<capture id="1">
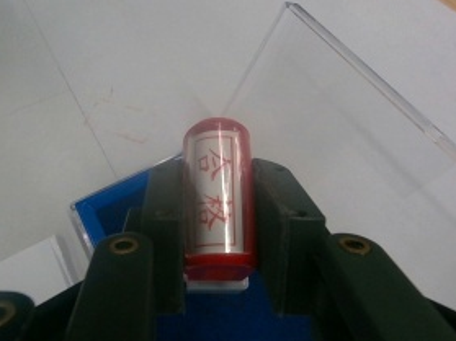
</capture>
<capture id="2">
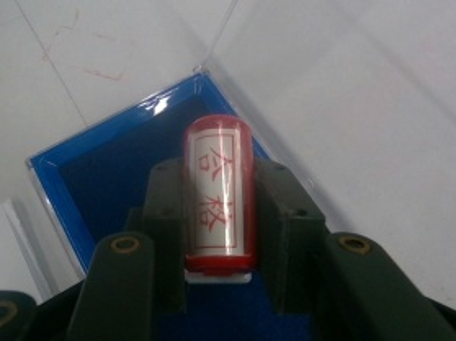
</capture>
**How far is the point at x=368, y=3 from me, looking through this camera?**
The depth is 201 mm.

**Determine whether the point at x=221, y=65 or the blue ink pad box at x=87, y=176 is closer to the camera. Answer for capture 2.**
The blue ink pad box at x=87, y=176 is in front.

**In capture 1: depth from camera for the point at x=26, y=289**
Estimated at 160 mm.

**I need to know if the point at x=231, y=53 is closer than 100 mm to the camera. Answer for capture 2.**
No.

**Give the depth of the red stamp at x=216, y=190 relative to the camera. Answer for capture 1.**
I'd estimate 96 mm.

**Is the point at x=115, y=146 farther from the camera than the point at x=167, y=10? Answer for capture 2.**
No.

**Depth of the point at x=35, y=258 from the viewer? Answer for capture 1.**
I'd estimate 167 mm.

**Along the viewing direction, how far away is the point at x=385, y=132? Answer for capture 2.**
Close to 173 mm.

